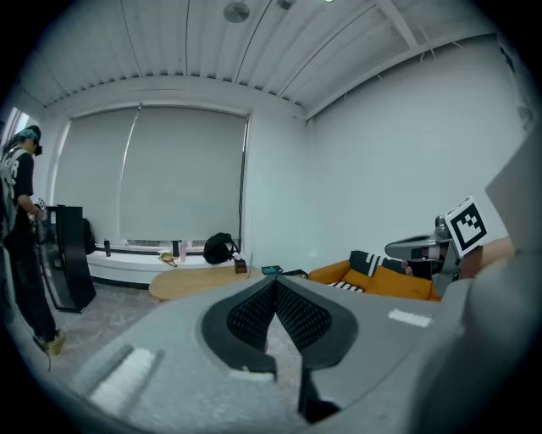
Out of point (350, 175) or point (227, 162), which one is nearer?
point (350, 175)

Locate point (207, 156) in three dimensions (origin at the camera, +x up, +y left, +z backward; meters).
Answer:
(0.805, 0.898, -1.540)

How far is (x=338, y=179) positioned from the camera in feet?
5.160

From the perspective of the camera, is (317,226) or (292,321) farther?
(317,226)

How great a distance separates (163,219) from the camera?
1.337 meters

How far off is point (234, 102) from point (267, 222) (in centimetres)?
178.4

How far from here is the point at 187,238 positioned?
149.2 cm

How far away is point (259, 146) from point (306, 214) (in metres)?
1.259

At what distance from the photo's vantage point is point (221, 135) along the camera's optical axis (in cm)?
159.5

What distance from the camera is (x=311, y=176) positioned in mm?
1980

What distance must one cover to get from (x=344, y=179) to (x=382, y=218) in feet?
2.226

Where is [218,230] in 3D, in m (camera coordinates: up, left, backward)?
(-0.215, 0.749, -1.684)

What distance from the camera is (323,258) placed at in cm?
173.0

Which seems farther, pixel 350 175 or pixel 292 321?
pixel 350 175

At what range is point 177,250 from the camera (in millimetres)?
1450

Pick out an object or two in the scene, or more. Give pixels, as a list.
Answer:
- person [21,247]

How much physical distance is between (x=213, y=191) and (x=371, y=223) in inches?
77.16

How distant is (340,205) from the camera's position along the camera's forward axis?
1.554 metres
